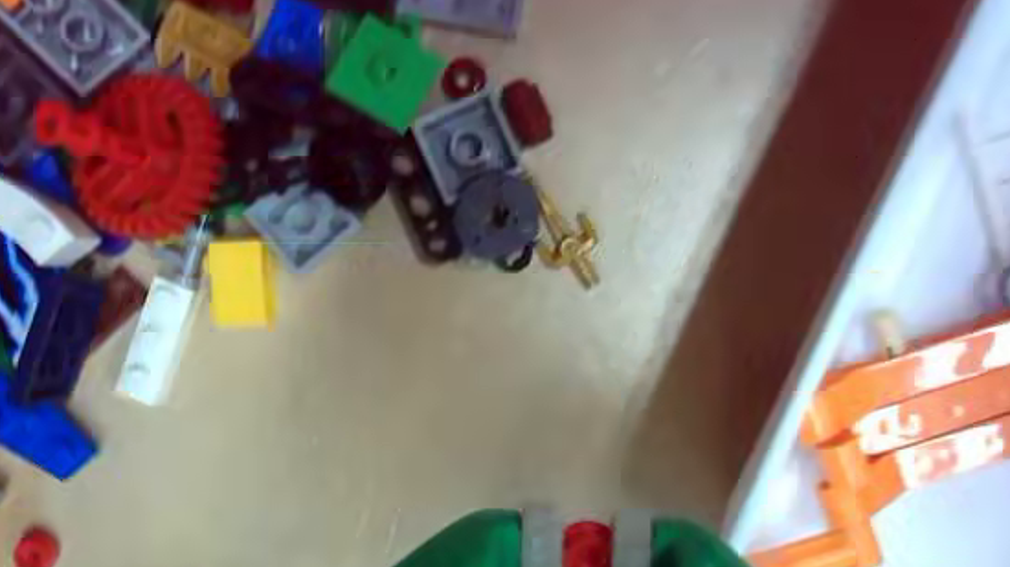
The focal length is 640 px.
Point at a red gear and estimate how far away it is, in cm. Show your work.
Pixel: (140, 151)
Edge pixels: (112, 82), (160, 237)
Size in pixels = √((160 − 112)² + (237 − 82)²) = 162 px
Actual size ≈ 3.1 cm
Depth = focal length × actual size / size in pixels = 640 × 3.1 / 162 = 12.2 cm
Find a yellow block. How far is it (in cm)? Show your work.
Pixel: (241, 281)
Edge pixels: (240, 239), (240, 327)
Size in pixels = 327 − 239 = 88 px
Actual size ≈ 1.9 cm
Depth = focal length × actual size / size in pixels = 640 × 1.9 / 88 = 13.8 cm
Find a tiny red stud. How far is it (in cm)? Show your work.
Pixel: (37, 551)
Edge pixels: (13, 548), (59, 548)
Size in pixels = 59 − 13 = 46 px
Actual size ≈ 1.1 cm
Depth = focal length × actual size / size in pixels = 640 × 1.1 / 46 = 15.3 cm
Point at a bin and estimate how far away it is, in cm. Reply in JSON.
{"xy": [944, 270], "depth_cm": 13.3}
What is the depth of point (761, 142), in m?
0.132
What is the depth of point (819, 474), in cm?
13.9
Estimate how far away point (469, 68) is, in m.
0.132
